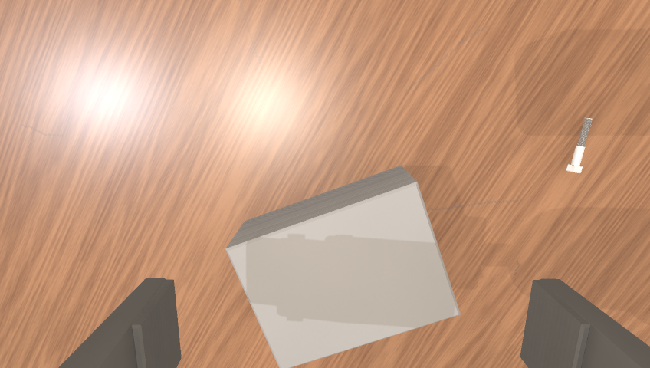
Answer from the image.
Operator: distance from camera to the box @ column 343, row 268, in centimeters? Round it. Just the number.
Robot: 13
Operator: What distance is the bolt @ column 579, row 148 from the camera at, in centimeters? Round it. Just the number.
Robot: 14
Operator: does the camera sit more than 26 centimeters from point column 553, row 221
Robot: no
